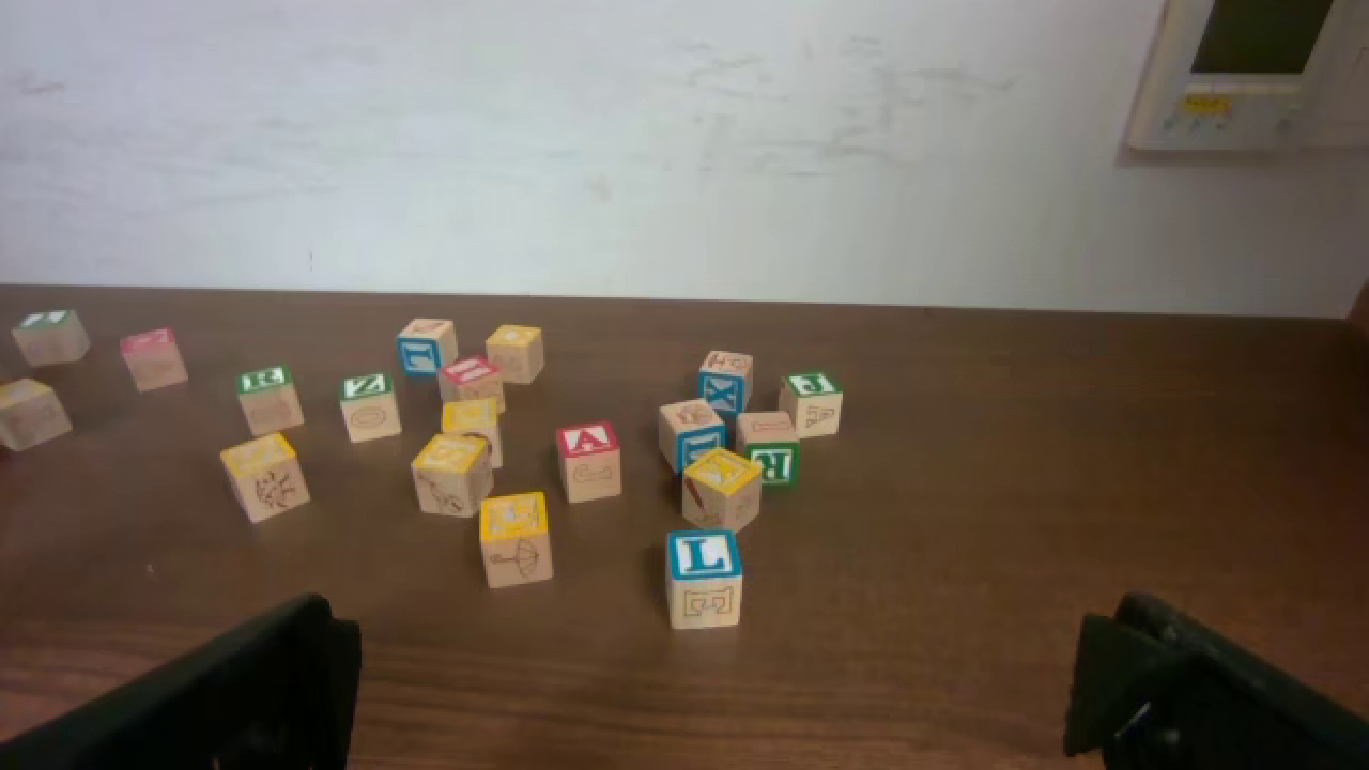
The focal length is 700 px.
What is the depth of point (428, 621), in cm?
30.7
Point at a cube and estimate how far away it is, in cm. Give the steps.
Location: (700, 552)
Edges: (703, 531), (703, 627)
Size in the image = 627 − 531 = 96 px
Actual size ≈ 4.2 cm
Depth = focal length × actual size / size in the image = 700 × 4.2 / 96 = 30.6 cm
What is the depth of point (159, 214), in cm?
60.9
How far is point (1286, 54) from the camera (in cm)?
50.1
